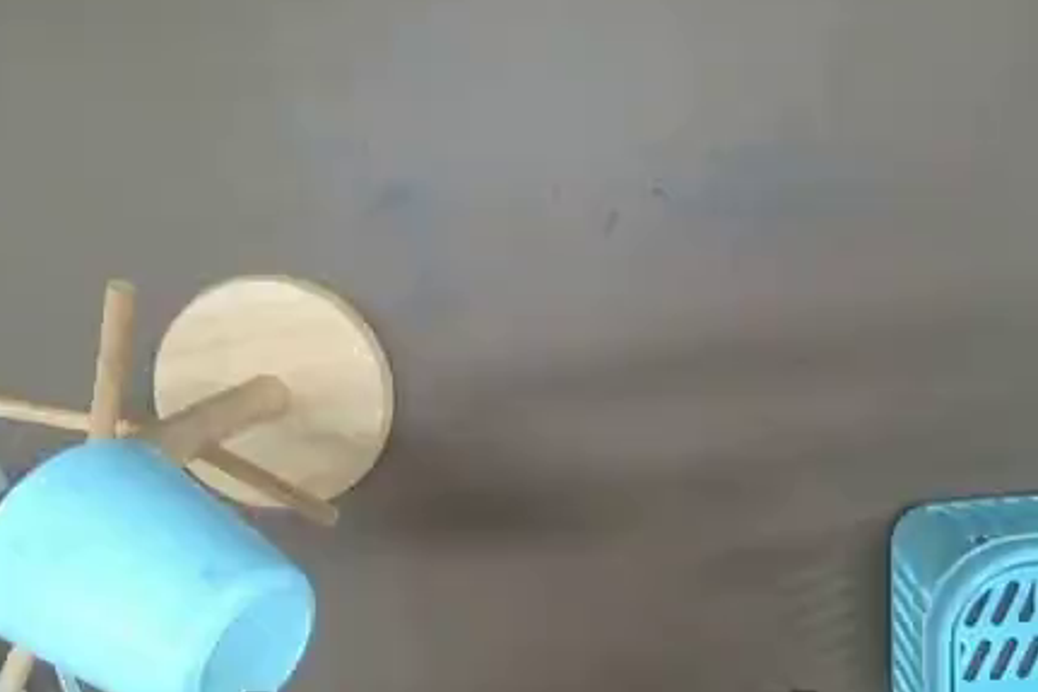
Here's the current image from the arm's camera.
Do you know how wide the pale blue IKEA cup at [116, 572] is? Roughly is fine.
Maybe 7 cm.

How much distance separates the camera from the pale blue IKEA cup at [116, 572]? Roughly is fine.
I'd estimate 28 cm.

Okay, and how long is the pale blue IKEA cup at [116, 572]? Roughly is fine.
Somewhere around 10 cm.

